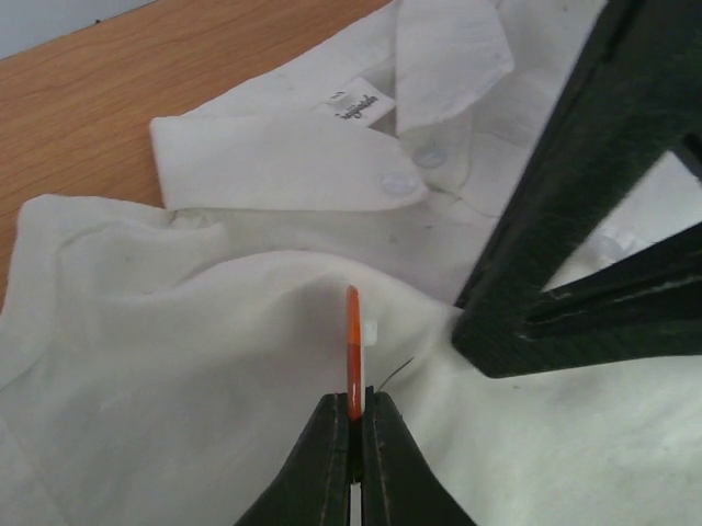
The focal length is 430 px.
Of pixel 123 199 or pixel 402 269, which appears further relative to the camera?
pixel 123 199

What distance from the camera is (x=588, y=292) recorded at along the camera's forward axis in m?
0.09

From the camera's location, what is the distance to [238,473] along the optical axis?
0.12 metres

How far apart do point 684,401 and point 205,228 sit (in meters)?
0.16

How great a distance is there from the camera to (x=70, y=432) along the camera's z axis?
0.12 metres

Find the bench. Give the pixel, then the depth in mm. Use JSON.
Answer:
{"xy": [111, 89], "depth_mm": 203}

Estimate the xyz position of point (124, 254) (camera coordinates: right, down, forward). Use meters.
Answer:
(-0.075, -0.003, 0.144)

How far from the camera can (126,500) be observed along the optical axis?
0.11 metres

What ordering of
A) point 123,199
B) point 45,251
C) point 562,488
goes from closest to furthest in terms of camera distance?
1. point 562,488
2. point 45,251
3. point 123,199

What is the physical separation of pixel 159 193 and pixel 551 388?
0.15 meters

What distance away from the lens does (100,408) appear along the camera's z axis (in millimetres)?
120

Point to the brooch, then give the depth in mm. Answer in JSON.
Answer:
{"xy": [353, 345], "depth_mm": 94}

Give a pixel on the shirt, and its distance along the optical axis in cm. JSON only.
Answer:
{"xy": [221, 363], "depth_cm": 12.6}

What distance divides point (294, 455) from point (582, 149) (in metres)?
0.06

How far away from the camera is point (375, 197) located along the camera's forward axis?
0.519 ft

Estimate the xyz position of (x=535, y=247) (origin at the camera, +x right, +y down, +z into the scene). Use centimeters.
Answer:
(3.5, -0.3, 7.9)

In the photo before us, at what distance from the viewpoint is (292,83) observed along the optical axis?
192 millimetres

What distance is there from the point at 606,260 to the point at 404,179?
75 millimetres

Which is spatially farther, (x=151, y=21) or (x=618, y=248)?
(x=151, y=21)

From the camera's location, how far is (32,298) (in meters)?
0.14
